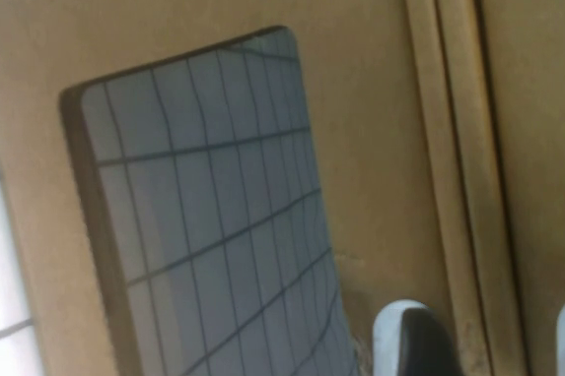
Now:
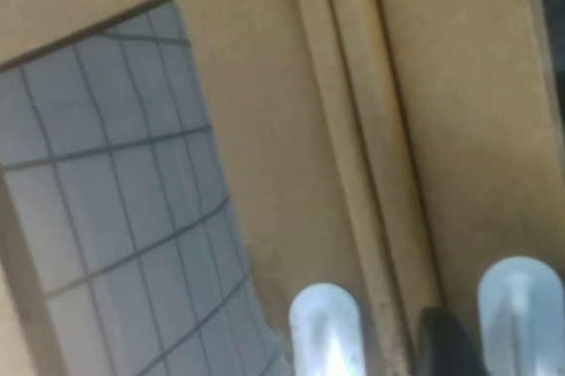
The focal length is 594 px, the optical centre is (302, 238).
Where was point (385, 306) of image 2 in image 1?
[469, 326]
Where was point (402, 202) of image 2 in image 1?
[495, 231]
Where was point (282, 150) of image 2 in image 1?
[381, 174]
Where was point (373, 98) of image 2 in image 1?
[475, 134]
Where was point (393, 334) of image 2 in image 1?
[476, 353]
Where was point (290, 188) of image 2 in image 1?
[385, 210]
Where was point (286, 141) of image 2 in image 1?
[386, 166]
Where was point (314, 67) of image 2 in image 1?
[420, 101]
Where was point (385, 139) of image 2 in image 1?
[483, 171]
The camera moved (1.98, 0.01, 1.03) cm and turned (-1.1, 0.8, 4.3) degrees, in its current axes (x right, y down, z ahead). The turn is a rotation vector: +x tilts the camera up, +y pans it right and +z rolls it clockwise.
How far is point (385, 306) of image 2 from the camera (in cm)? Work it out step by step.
In image 1: (469, 326)
Lens distortion: small
With the camera's turn undone = (469, 326) rotated by (1.1, -0.8, -4.3) degrees = (465, 302)
Disparity in x = 465 − 385 = 80 px
Pixels from centre = 465 − 302 = 163 px
Depth = (focal length × move right − pixels from centre × move ahead) ÷ disparity = (594 × 1.98 − 163 × 1.03) ÷ 80 = (1176.12 − 167.89) ÷ 80 = 1008.23 ÷ 80 = 12.6 cm
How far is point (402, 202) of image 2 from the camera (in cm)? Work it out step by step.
In image 1: (495, 231)
Lens distortion: small
With the camera's turn undone = (495, 231) rotated by (1.1, -0.8, -4.3) degrees = (485, 206)
Disparity in x = 485 − 402 = 83 px
Pixels from centre = 485 − 302 = 183 px
Depth = (focal length × move right − pixels from centre × move ahead) ÷ disparity = (594 × 1.98 − 183 × 1.03) ÷ 83 = (1176.12 − 188.49) ÷ 83 = 987.63 ÷ 83 = 11.9 cm
